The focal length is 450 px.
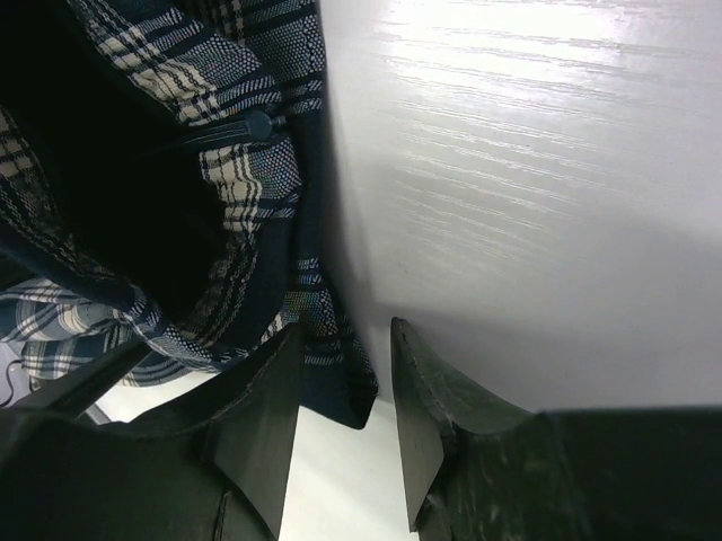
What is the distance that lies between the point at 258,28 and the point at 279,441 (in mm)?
109

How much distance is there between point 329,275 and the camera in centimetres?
15.7

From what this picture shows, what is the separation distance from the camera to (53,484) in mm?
34

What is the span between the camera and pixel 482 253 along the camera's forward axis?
118 millimetres

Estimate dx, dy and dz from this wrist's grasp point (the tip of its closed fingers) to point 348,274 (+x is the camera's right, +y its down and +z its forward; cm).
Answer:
(0.0, -1.9, 0.2)

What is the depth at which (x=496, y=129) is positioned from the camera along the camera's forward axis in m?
0.104

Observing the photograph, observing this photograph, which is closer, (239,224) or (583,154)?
(583,154)

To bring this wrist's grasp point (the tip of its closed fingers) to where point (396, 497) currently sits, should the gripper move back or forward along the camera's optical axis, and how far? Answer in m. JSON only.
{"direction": "forward", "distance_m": 0.032}

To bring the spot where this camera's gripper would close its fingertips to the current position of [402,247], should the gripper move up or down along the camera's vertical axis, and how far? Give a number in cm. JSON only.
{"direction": "up", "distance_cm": 2.7}

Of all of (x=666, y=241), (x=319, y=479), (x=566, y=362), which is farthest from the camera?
(x=319, y=479)

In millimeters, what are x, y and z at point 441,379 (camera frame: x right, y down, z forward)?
(16, 22, 93)

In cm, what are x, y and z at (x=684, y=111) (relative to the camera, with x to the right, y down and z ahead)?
(6.0, -3.0, 8.2)

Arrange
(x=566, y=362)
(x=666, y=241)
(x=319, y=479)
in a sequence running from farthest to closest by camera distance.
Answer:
1. (x=319, y=479)
2. (x=566, y=362)
3. (x=666, y=241)

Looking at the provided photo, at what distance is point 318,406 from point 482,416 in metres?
0.096

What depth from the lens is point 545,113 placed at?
97 mm

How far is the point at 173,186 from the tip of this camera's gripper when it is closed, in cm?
7.9

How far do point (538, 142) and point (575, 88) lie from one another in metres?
0.013

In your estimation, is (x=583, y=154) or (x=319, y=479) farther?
(x=319, y=479)

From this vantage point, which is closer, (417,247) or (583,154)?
(583,154)

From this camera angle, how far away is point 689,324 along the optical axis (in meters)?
0.094

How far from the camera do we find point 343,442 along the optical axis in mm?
190

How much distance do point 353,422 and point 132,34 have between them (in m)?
0.137

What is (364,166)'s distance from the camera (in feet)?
0.430

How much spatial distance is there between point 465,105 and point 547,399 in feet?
0.267

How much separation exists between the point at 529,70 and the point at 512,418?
0.239ft

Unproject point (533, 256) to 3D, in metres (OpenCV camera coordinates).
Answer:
(0.042, -0.004, 0.110)

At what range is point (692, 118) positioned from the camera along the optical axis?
82 mm
